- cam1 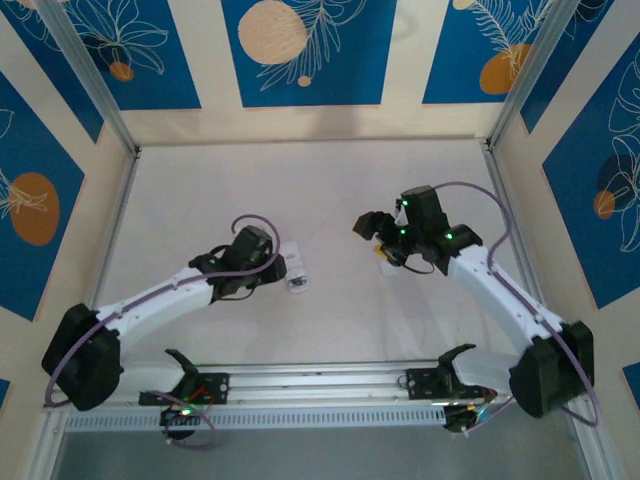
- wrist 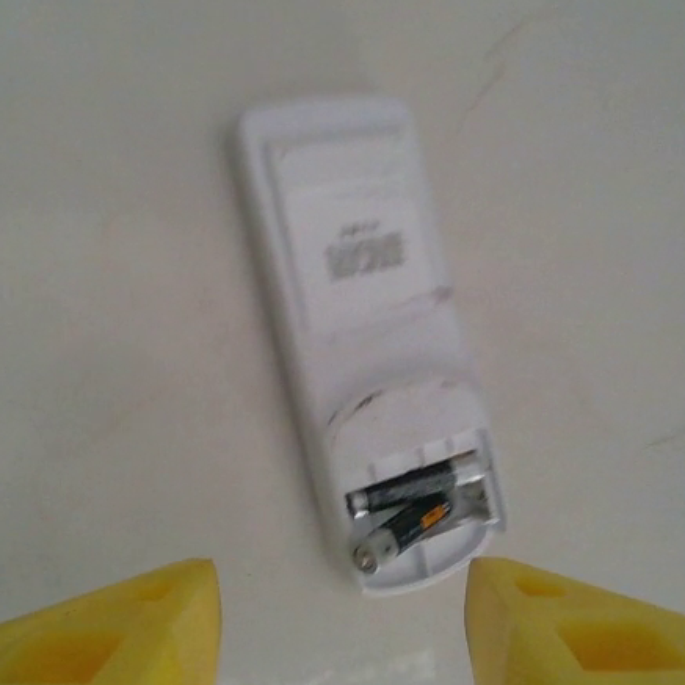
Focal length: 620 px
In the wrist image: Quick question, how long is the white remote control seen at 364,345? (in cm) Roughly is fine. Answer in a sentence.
Based on the photo, the length of the white remote control seen at 364,345 is estimated at 15 centimeters.

